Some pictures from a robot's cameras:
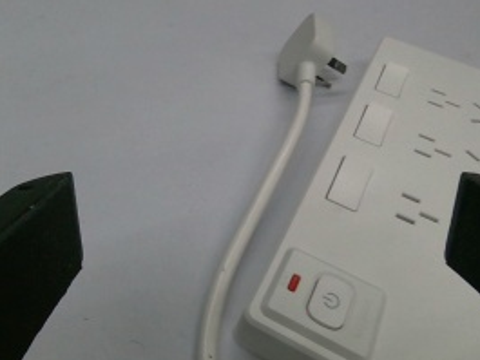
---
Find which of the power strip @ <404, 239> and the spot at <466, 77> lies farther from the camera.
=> The spot at <466, 77>, by depth.
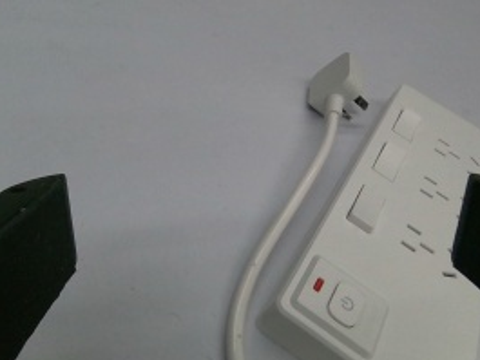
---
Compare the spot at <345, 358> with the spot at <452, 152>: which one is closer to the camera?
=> The spot at <345, 358> is the nearer one.
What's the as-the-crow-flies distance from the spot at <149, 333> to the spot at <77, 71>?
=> Close to 0.158 metres.
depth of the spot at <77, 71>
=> Maybe 0.230 metres.
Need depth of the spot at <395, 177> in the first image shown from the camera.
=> The spot at <395, 177> in the first image shown sits about 0.175 metres away.
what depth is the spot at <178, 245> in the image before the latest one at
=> The camera is 0.167 metres from the spot at <178, 245> in the image before the latest one.
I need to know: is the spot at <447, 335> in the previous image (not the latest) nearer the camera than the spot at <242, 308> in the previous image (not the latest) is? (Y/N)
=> Y
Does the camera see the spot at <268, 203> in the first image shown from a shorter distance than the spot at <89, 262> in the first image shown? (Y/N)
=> N
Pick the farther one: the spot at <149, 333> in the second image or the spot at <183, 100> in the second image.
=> I think the spot at <183, 100> in the second image.
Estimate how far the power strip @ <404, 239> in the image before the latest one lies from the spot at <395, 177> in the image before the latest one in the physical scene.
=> Somewhere around 0.032 metres.
